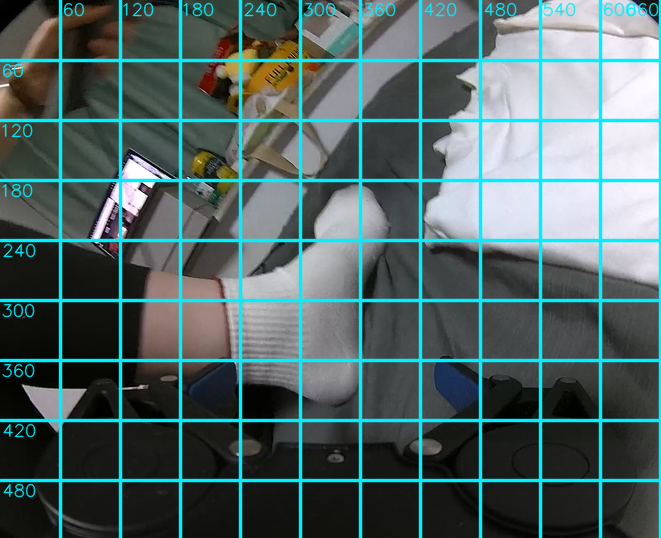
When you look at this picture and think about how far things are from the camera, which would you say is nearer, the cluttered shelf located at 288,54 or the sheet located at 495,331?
sheet
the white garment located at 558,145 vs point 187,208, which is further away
point 187,208
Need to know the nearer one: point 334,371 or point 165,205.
point 334,371
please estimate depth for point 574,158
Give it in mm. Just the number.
109
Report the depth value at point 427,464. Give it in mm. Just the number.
52
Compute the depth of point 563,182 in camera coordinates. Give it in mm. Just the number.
111
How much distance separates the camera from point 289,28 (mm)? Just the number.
1134
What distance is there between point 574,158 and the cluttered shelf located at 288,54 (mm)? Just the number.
1141
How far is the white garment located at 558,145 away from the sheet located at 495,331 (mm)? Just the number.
108
